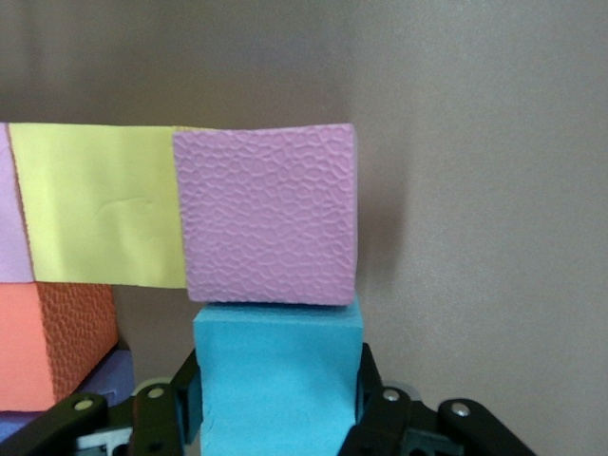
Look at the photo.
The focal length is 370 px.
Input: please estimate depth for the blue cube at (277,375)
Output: 13 cm.
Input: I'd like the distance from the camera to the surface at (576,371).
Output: 18 cm.
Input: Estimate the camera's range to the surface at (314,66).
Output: 17 cm.
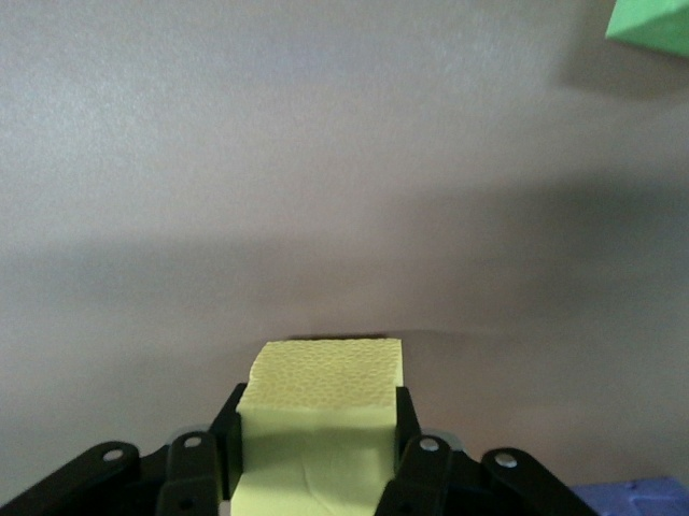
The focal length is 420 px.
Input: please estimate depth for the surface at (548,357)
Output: 19 cm.
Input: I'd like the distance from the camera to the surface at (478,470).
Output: 11 cm.
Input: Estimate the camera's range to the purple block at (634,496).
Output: 20 cm.
